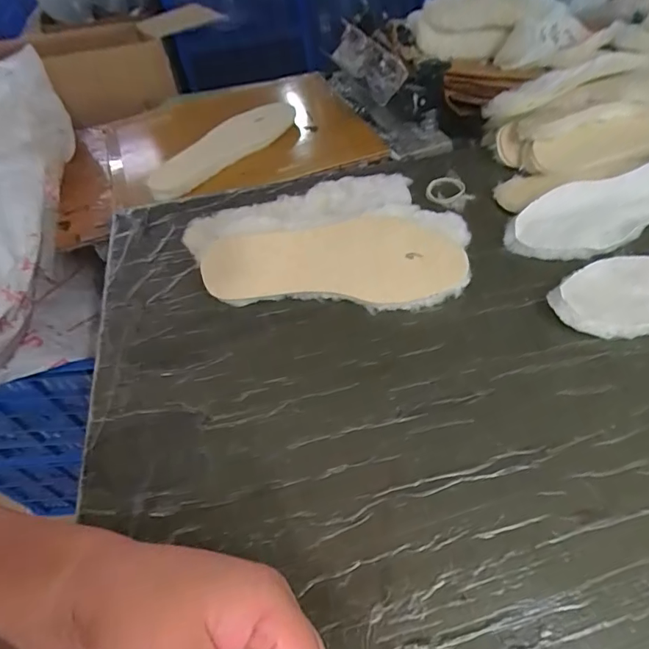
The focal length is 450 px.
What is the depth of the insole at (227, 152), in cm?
71.5
